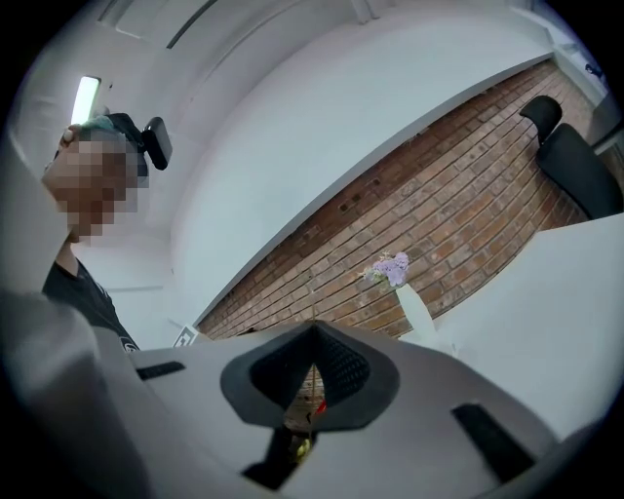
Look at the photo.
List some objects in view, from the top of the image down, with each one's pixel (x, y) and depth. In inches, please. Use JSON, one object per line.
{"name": "purple flower", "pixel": [401, 259], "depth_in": 16.8}
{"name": "purple flower", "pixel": [383, 266], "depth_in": 17.8}
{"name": "purple flower", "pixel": [396, 277], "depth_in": 16.3}
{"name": "white vase", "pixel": [423, 333], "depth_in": 15.6}

